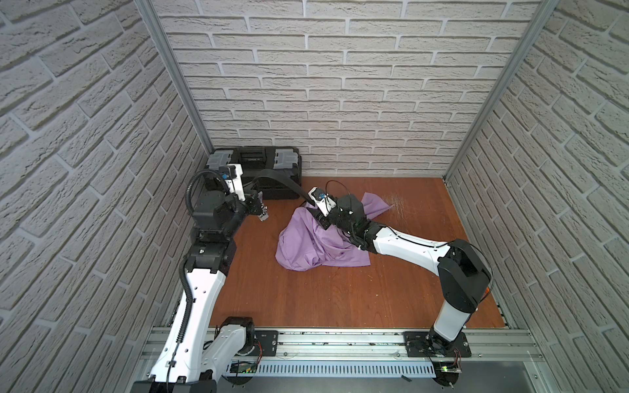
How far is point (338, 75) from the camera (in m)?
0.882
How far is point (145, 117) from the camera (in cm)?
72.7
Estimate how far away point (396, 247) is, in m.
0.575
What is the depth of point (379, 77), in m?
0.887
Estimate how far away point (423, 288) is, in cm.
87.7
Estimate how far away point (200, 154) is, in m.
1.071
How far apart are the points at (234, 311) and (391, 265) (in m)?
0.600
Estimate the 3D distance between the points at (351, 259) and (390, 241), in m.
0.377
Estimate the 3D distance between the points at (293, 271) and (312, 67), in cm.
75.7
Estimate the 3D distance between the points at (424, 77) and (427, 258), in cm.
71.2
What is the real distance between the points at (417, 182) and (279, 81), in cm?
80.9
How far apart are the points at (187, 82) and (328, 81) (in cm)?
53.4
